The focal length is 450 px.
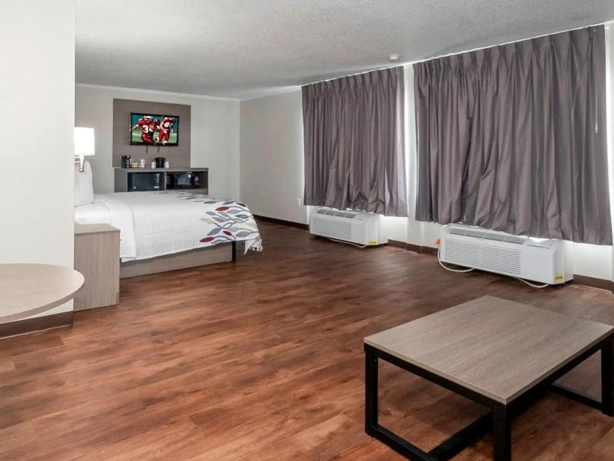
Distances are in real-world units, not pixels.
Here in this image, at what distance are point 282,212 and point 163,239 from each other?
3.75 metres

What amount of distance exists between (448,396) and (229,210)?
3.35 m

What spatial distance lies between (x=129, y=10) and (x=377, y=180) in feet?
12.6

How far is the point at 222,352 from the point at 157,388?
0.56 metres

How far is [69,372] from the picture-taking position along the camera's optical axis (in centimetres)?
234

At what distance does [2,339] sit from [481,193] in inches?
185

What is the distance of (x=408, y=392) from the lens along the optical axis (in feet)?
7.96

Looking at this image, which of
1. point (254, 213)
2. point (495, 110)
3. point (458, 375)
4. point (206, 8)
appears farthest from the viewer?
point (254, 213)

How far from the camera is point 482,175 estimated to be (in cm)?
521

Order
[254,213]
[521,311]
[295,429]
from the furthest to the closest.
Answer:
[254,213] > [521,311] > [295,429]

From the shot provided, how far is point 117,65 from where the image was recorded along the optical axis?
5.40 meters

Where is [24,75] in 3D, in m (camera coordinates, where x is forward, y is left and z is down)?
(2.73, 1.87, -1.02)

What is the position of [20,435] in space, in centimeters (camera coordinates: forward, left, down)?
(175, 123, 88)

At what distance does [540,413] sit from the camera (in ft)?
7.64

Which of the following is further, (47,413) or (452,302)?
(452,302)

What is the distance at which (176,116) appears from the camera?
7.83 metres

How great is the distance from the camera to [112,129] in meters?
7.07

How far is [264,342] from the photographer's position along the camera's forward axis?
116 inches

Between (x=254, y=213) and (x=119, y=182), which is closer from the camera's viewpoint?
(x=119, y=182)

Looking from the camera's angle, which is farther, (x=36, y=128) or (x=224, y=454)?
(x=36, y=128)

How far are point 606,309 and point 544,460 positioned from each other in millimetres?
2517

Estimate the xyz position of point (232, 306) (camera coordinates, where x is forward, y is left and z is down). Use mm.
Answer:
(3648, 634, 623)

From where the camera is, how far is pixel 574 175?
4566 millimetres
